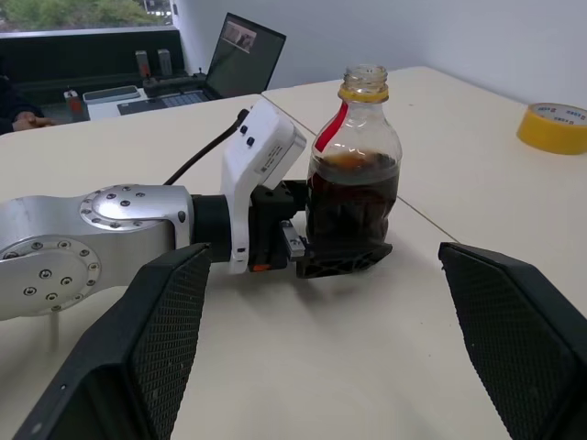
**Question:** Camera distance of pixel (x=472, y=331)?
[A] 0.087 m [B] 0.172 m
**Answer:** A

**Question:** Give the depth of pixel (x=167, y=305) relative to the camera.
[A] 0.071 m [B] 0.045 m
**Answer:** A

**Question:** Which would the camera see as farther away: pixel (x=363, y=392) or pixel (x=401, y=236)?
[A] pixel (x=363, y=392) [B] pixel (x=401, y=236)
**Answer:** B

